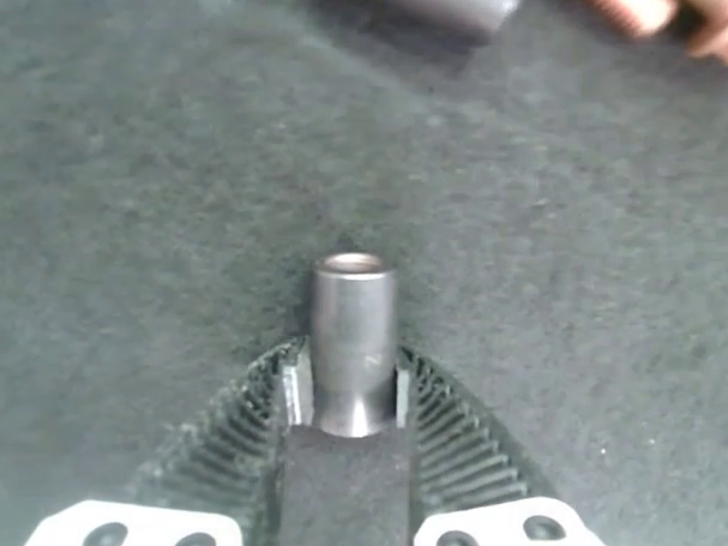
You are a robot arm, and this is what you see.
**For this image, determine the depth of the grey metal sleeve at (x=354, y=321).**
Approximately 0.117m

**Is pixel (x=253, y=453) at a shallower depth than pixel (x=564, y=426)? Answer yes or no.**
Yes

**distance from the grey metal sleeve at (x=354, y=321) to pixel (x=40, y=415)?**
Approximately 0.096m

**What's the depth to pixel (x=518, y=418)?**
Approximately 0.147m

**what is distance of pixel (x=512, y=333) to the camera**
Approximately 0.140m

**Can you estimate how far pixel (x=88, y=328) is from pixel (x=620, y=483)?**
Approximately 0.149m

**what is distance of pixel (x=40, y=415) to the camera**
Approximately 0.148m

